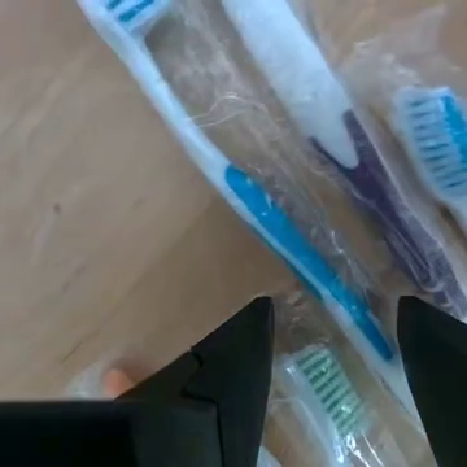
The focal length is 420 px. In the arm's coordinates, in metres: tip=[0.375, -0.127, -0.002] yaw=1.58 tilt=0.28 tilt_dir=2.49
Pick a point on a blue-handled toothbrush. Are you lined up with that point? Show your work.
Blue-handled toothbrush: at (289, 253)
Going straight down, the gripper lands at: (331, 311)
Gap right in the picture ≈ -0.012 m
Gap up in the picture ≈ 0.016 m
Picture right, in the arm's axes = (cos(yaw), sin(yaw)) = (cos(1.58), sin(1.58)) = (-0.009, 1.000)
Picture up, in the arm's axes = (-sin(yaw), cos(yaw)) = (-1.000, -0.009)
Move = gap right × picture right + gap up × picture up = -0.012 × (-0.009, 1.000) + 0.016 × (-1.000, -0.009) = (-0.016, -0.012) m
New position = tip + move = (0.375, -0.127) + (-0.016, -0.012) = (0.359, -0.139) m
Distance to move = √((-0.016)² + (-0.012)²) = 0.02000 m
Lined up (within 0.02 m)? 0.02000 ≥ 0.02, so no
